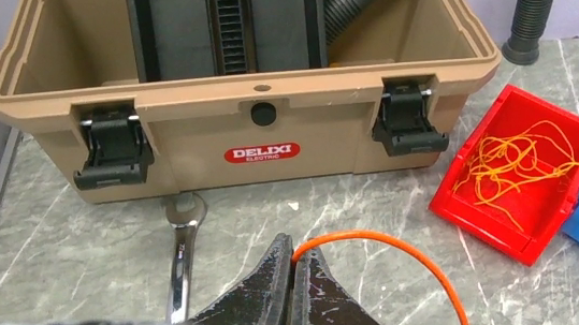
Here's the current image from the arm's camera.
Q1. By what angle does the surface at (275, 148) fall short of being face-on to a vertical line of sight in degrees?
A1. 85°

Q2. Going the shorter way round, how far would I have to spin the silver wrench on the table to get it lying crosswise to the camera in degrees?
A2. 82°

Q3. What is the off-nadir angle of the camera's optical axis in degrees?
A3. 39°

